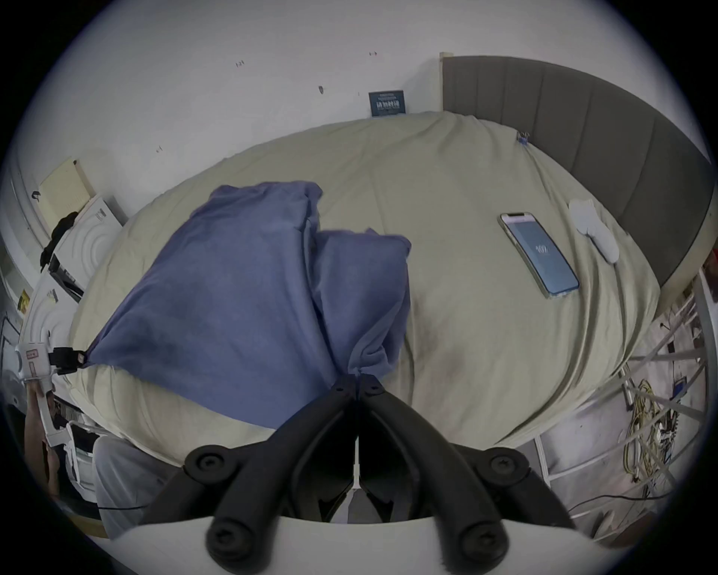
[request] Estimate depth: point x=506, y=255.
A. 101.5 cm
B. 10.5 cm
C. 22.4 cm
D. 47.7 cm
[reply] C
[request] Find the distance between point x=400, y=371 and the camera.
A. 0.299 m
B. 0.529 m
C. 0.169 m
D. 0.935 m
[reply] C
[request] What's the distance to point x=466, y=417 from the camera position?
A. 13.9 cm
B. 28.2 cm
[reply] A
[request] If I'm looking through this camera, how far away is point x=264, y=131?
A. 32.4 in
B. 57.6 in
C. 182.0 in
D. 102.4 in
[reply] A
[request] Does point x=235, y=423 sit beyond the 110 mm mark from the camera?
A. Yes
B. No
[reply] A
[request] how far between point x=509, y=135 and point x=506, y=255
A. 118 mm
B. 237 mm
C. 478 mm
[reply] C
